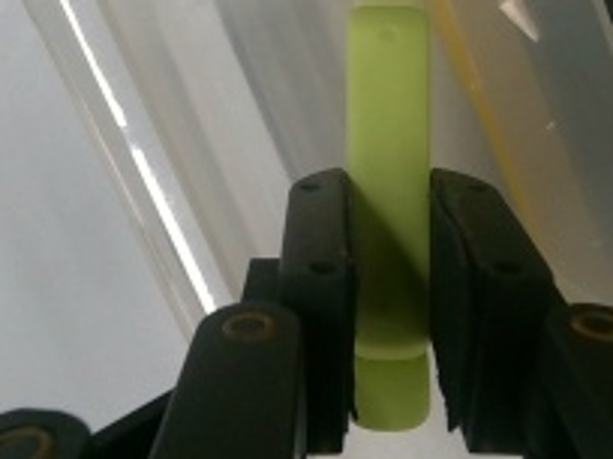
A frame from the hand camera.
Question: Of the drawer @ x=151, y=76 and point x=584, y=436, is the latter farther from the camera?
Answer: No.

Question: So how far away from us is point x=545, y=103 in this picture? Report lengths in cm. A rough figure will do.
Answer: 16 centimetres.

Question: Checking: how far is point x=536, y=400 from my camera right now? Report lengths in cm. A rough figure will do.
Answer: 7 centimetres.

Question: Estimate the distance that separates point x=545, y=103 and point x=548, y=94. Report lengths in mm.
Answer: 4 millimetres.

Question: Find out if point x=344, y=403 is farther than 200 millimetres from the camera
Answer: No.

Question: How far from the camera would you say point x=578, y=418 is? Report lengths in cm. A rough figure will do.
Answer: 6 centimetres.

